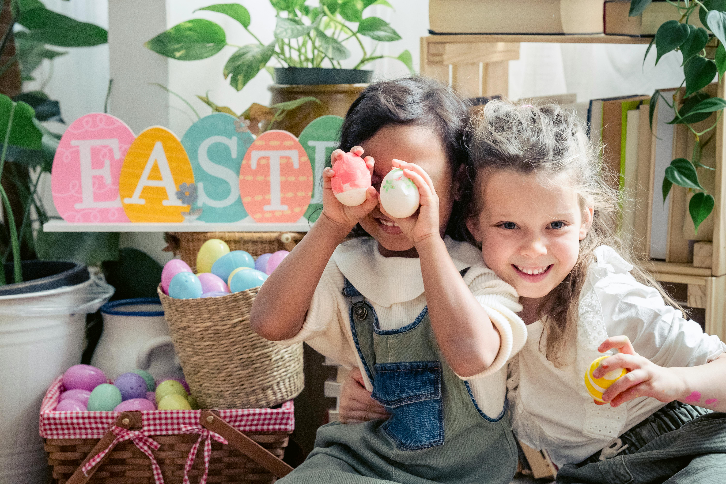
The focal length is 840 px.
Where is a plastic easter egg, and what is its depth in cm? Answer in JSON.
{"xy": [350, 180], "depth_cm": 86.1}
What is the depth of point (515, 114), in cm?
94.5
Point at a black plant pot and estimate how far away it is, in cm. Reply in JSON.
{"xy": [321, 76], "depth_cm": 130.9}
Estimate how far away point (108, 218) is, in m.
1.273
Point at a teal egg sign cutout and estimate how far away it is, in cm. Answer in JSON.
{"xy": [218, 166], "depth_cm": 127.3}
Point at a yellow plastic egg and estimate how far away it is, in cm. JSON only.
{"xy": [602, 382], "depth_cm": 83.8}
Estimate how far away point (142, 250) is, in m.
1.441
